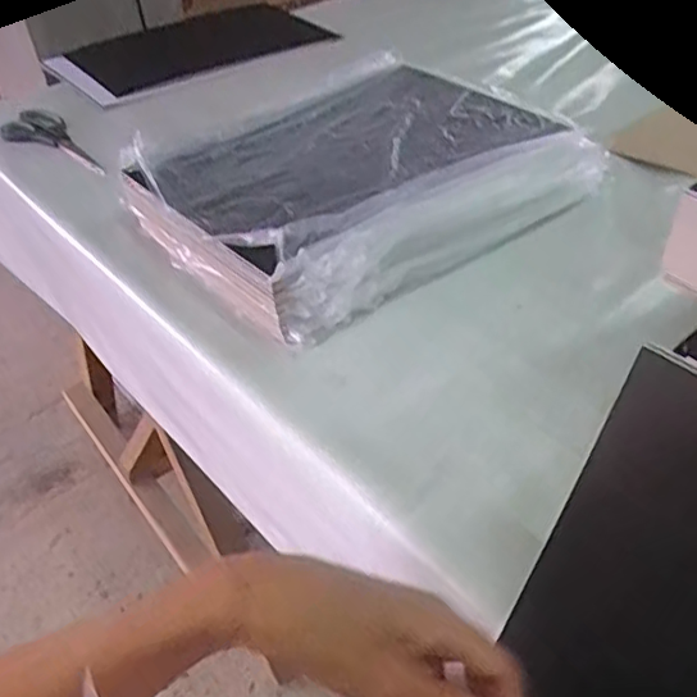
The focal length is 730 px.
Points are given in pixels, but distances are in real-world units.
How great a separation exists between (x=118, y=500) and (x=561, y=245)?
976mm

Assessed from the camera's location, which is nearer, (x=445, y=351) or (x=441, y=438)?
(x=441, y=438)

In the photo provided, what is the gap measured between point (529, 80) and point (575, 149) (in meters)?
0.330

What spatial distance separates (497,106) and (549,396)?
1.086 feet

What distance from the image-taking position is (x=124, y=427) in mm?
1400

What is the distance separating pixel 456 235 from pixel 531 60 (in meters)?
0.450

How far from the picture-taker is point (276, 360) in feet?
1.939

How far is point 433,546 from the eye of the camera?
0.460 m

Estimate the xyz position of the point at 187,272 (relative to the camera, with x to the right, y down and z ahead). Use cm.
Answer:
(-14.7, -7.0, 67.1)

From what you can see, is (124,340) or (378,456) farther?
(124,340)

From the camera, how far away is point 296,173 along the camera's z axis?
25.49 inches

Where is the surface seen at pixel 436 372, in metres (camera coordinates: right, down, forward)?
(0.066, 0.018, 0.556)

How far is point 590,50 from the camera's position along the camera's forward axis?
1.002 meters

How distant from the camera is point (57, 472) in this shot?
4.692 feet

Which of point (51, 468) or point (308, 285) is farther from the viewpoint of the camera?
point (51, 468)

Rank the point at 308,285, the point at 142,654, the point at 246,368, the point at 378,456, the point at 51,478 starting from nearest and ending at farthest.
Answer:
1. the point at 142,654
2. the point at 378,456
3. the point at 308,285
4. the point at 246,368
5. the point at 51,478

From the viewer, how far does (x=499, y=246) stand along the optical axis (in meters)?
0.676

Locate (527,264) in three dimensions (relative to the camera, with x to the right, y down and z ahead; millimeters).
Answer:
(158, -74, 650)

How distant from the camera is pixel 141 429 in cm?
115.5

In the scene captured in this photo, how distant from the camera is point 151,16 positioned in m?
1.105

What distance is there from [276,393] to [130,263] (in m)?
0.240

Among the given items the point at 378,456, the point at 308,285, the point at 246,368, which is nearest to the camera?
the point at 378,456

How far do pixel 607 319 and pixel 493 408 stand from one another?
131mm
